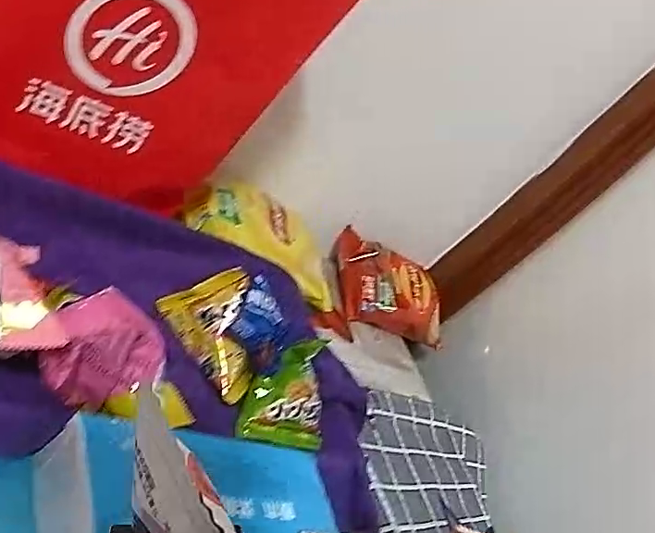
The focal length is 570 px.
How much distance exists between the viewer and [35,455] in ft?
0.80

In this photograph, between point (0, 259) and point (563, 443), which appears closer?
point (0, 259)

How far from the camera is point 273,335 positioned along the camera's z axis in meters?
0.39

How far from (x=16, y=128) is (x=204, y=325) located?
19.3 cm

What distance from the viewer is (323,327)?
1.954 feet

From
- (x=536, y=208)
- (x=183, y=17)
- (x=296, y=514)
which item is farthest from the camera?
(x=536, y=208)

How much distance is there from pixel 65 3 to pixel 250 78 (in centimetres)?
13.8

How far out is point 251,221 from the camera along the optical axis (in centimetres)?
53.3

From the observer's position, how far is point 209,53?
0.37 meters

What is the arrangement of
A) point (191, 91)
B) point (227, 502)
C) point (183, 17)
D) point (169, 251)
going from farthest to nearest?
point (169, 251)
point (191, 91)
point (183, 17)
point (227, 502)

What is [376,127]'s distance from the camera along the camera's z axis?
0.62 meters

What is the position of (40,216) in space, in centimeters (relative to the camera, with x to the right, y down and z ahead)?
(-20.1, -4.3, 37.2)

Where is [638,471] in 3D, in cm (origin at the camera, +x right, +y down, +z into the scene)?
(39.5, 21.2, 59.0)

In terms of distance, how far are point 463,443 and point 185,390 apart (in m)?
0.42

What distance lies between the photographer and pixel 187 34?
355mm

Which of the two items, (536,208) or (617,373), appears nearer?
(617,373)

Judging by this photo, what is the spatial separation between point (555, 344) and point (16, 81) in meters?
0.68

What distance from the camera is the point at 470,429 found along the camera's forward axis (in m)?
0.76

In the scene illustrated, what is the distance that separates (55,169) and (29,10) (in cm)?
12.6

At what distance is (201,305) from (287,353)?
2.78 inches

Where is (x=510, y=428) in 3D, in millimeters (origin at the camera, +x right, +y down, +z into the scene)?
(256, 202, 726)

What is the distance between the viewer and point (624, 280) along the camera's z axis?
68.2 centimetres

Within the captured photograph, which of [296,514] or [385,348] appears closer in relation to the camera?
[296,514]
